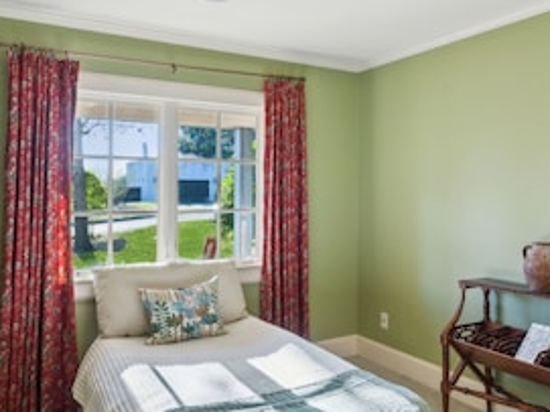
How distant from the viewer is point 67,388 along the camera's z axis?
10.7ft

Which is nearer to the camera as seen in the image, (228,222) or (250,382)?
(250,382)

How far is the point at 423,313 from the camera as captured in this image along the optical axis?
380 centimetres

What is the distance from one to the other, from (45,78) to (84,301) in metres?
1.40

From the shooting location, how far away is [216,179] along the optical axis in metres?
3.93

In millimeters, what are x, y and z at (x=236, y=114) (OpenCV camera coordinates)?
(-277, -696, 3969)

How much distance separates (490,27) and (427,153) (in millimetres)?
949

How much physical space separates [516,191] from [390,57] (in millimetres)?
1554

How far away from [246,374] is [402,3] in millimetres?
2215

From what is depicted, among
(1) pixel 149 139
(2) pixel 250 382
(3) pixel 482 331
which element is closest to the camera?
(2) pixel 250 382

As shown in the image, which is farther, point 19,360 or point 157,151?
point 157,151

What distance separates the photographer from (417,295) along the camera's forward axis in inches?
152

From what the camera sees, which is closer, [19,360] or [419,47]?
[19,360]

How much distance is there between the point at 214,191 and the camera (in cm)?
393

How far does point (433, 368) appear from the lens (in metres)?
3.68

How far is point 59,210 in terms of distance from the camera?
10.7 ft

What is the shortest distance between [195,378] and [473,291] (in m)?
1.97

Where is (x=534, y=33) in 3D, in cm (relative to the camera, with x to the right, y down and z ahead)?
(155, -102, 299)

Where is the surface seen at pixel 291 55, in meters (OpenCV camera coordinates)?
(0.14, -1.17, 4.04)

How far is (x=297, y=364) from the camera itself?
2.58 meters

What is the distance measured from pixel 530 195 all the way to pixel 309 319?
76.5 inches

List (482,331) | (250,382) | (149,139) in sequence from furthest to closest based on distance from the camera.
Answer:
(149,139) > (482,331) > (250,382)

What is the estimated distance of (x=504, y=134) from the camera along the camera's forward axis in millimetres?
3188
